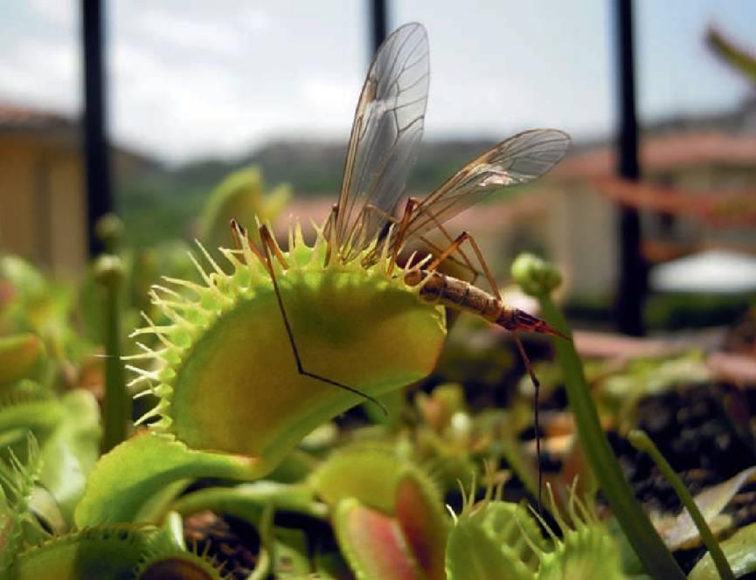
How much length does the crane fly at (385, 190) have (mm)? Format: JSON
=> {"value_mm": 47}
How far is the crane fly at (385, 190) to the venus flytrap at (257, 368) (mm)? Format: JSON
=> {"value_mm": 27}
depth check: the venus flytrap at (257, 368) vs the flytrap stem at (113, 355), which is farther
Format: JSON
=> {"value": "flytrap stem"}
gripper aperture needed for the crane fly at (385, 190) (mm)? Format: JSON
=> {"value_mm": 32}
